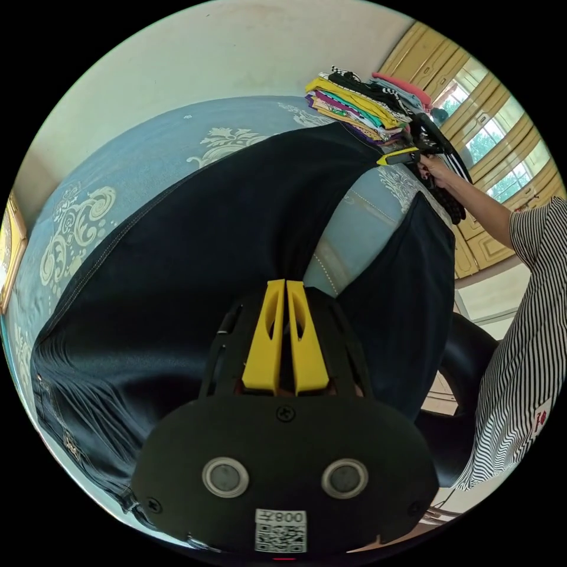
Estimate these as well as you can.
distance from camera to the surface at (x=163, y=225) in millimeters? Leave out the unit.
213
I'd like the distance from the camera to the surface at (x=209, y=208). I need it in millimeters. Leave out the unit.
243
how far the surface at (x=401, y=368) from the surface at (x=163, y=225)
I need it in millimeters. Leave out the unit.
478
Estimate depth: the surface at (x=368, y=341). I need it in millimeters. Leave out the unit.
235
